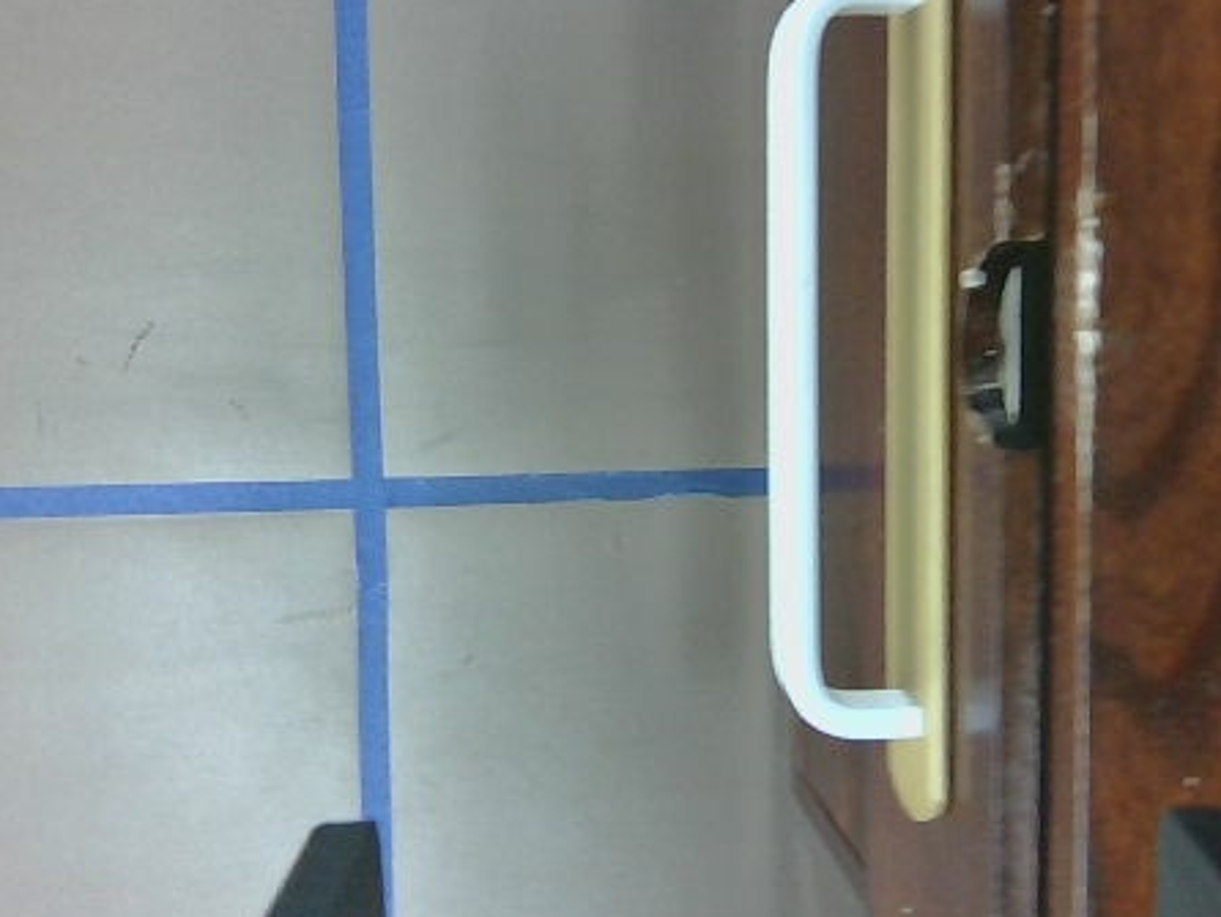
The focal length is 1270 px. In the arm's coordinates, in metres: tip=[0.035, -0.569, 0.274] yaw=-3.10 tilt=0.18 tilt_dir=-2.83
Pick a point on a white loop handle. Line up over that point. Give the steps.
White loop handle: pixel (800, 357)
Where the gripper would land: (565, 509)
Error right in the image: about 0.037 m
Error up in the image: about 0.056 m
Image right, in the arm's axes = (cos(yaw), sin(yaw)) = (cos(-3.10), sin(-3.10)) = (-0.999, -0.042)
Image up, in the arm's axes = (-sin(yaw), cos(yaw)) = (0.042, -0.999)
Move = error right * image right + error up * image up = 0.037 * (-0.999, -0.042) + 0.056 * (0.042, -0.999) = (-0.035, -0.057) m
New position = tip + move = (0.035, -0.569) + (-0.035, -0.057) = (0.000, -0.626) m
Length of the move = sqrt((-0.035)^2 + (-0.057)^2) = 0.067 m
Already lined up (within 0.02 m)? 0.067 >= 0.02, so no
